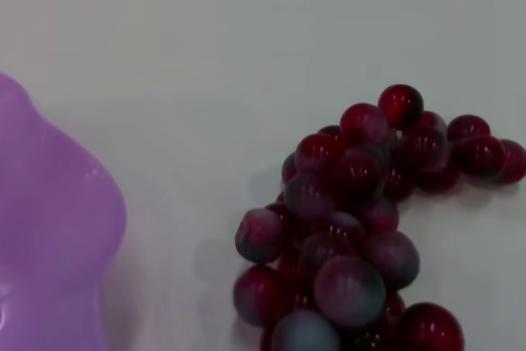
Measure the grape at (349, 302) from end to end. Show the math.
Actual size ≈ 2.0 cm
Endpoints: (349, 256), (349, 327)
Size in pixels = 327 − 256 = 71 px
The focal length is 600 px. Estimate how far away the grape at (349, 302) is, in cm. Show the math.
Distance = focal length × actual size ÷ size in pixels = 600 × 2.0 ÷ 71 = 16.9 cm
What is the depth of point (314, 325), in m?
0.181
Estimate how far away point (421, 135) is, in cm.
24.6
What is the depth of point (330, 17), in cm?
34.4
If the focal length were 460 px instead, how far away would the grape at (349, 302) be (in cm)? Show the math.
Distance = focal length × actual size ÷ size in pixels = 460 × 2.0 ÷ 71 = 13.0 cm
